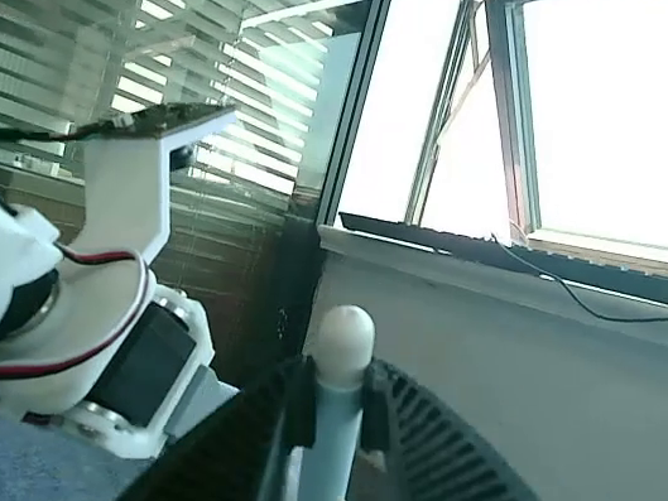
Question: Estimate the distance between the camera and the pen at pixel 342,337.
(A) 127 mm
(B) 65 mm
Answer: (A)

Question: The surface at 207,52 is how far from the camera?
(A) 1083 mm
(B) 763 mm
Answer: (B)

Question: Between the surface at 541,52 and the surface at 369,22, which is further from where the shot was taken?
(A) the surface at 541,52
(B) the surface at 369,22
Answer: (A)

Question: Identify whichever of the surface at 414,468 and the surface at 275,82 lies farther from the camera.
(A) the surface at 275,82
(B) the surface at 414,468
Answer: (A)

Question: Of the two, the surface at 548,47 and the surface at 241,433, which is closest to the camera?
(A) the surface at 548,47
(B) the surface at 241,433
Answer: (B)

